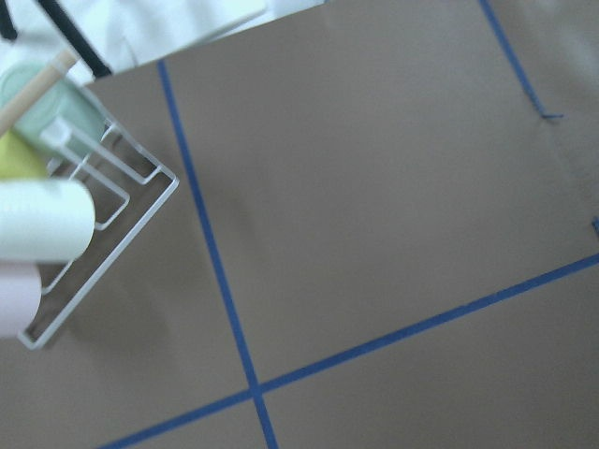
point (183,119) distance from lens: 0.508 metres
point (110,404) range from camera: 0.440 metres
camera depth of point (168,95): 0.516 metres
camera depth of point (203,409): 0.436 metres
